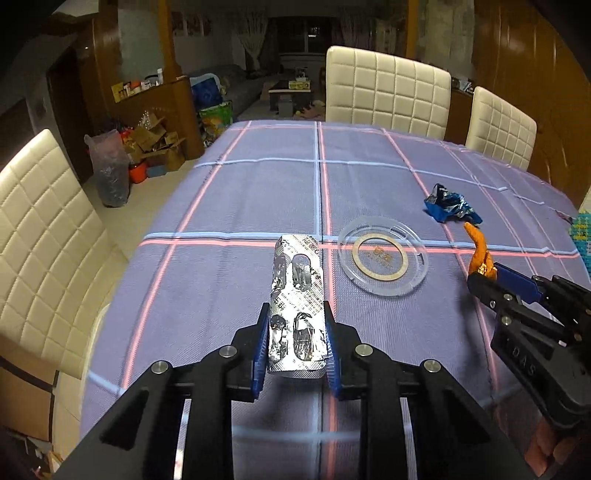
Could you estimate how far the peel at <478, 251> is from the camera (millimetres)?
Approx. 136mm.
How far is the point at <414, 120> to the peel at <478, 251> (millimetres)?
Approx. 599mm.
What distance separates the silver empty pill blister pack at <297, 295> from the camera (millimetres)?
Approx. 105mm.
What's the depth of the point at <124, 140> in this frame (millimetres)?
Approx. 1487mm.
